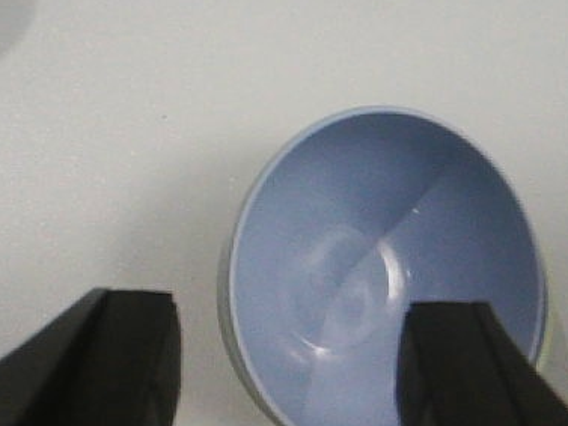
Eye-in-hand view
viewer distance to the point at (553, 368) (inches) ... 13.9
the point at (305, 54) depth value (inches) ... 14.8
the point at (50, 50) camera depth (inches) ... 14.3
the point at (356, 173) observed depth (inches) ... 12.5
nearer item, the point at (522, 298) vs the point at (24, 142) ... point at (522, 298)
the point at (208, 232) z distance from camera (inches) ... 13.7
